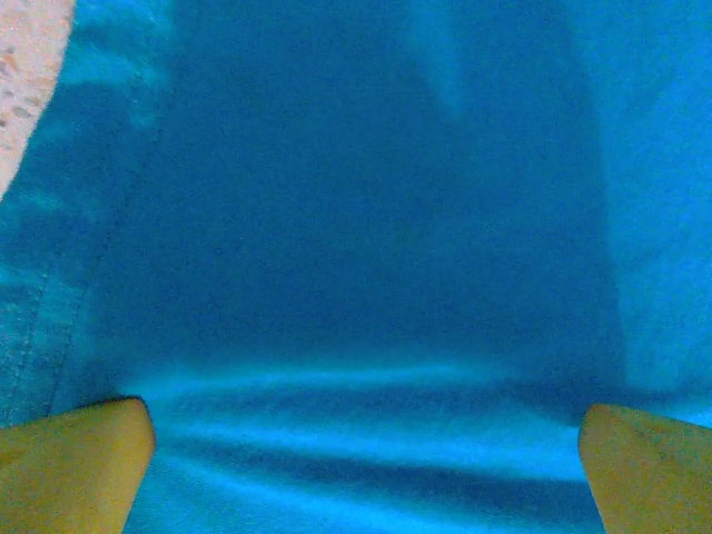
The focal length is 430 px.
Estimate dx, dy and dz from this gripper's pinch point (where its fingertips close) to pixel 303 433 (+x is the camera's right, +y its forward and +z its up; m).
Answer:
(-0.013, 0.002, -0.002)

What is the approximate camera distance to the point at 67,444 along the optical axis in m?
0.071

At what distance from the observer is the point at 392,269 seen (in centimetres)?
9.2

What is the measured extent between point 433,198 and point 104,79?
0.067 m

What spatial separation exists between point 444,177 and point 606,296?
4.7 cm

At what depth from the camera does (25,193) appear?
3.13 inches

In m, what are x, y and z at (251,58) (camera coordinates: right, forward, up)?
(-0.020, 0.081, 0.039)

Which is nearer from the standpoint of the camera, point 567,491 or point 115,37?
point 115,37

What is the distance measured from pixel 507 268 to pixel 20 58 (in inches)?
4.07

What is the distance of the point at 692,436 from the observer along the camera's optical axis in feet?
0.241

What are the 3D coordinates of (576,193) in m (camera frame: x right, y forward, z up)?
(0.048, 0.094, 0.016)

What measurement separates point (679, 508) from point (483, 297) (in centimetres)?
4.7

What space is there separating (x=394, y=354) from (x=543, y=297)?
3.5 cm

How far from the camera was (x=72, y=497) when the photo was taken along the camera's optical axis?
0.234ft

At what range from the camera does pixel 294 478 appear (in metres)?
0.096

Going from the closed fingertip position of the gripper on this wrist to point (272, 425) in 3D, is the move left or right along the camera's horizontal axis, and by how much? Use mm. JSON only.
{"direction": "left", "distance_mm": 19}

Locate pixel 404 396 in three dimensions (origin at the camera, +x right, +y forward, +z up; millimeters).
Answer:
(11, 94, -28)

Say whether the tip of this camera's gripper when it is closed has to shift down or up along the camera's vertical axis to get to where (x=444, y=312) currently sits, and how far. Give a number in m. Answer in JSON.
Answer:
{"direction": "up", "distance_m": 0.024}

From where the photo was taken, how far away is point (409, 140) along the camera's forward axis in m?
0.088

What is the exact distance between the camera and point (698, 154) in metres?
0.095

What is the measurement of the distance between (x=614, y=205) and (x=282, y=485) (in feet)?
0.317

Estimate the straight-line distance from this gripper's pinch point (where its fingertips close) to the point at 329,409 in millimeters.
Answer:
8

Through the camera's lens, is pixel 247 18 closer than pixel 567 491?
Yes

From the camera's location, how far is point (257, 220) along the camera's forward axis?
87mm
